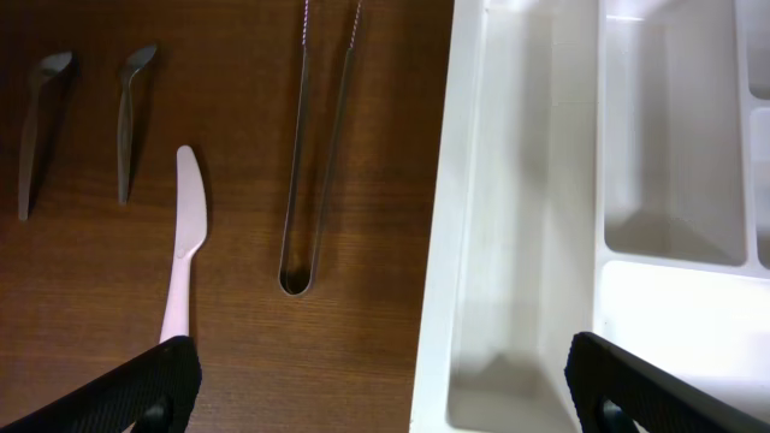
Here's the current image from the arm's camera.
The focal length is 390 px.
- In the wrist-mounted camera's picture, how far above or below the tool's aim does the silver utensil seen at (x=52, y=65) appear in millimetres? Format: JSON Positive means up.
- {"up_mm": 46}
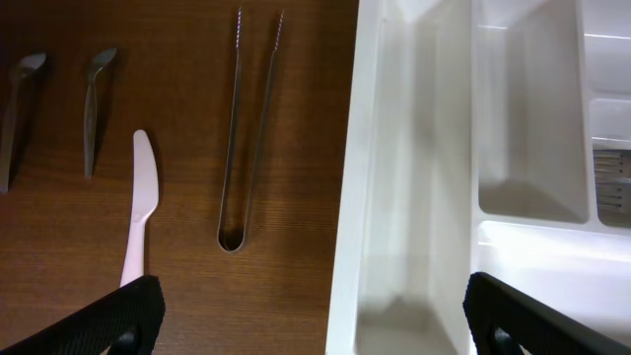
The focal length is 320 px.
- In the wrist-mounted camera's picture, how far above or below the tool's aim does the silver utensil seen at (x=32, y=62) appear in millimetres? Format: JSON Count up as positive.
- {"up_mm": 39}
